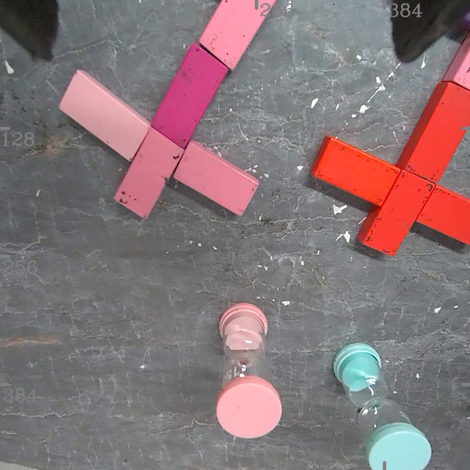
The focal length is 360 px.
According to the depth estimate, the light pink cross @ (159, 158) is 26.3 cm from the camera.
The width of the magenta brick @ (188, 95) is 2.9 cm.
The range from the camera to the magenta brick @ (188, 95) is 25.0 cm.
